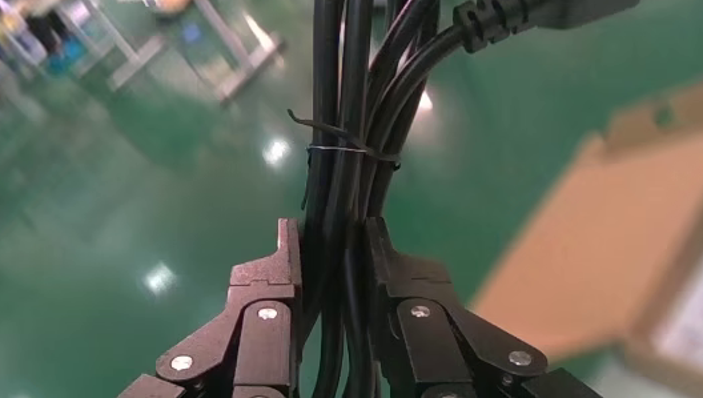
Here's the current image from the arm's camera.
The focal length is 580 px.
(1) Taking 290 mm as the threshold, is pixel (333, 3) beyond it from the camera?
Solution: Nope
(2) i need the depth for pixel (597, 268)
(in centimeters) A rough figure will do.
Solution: 53 cm
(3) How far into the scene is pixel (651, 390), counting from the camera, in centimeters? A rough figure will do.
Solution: 44 cm
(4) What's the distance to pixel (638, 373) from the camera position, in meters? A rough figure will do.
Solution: 0.45 m
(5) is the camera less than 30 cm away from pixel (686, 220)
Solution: Nope
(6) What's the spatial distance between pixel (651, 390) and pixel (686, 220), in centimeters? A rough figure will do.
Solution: 14 cm
